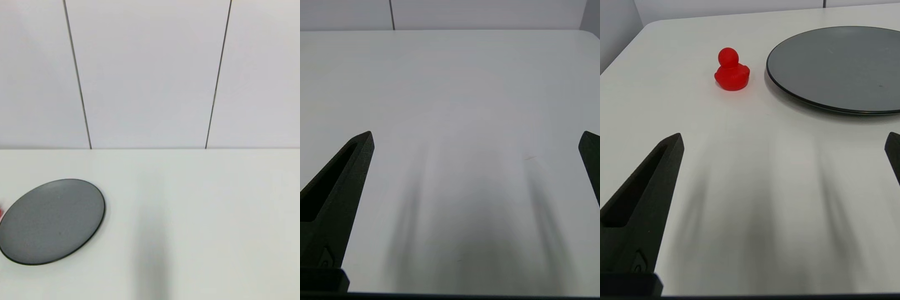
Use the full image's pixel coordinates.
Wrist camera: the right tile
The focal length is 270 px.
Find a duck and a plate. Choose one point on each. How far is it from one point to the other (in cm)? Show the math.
Duck: pixel (731, 71), depth ≈ 33.4 cm
Plate: pixel (863, 68), depth ≈ 34.8 cm
Difference in the image plane ≈ 16.9 cm
Depth difference = 34.8 - 33.4 = 1.4 cm
Total distance = √(difference in the image plane² + depth difference²) = √(16.9² + 1.4²) = 17.0 cm
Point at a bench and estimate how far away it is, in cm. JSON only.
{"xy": [622, 124], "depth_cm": 30.8}
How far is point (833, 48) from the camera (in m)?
0.391
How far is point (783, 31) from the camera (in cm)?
48.4
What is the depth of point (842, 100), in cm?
30.1
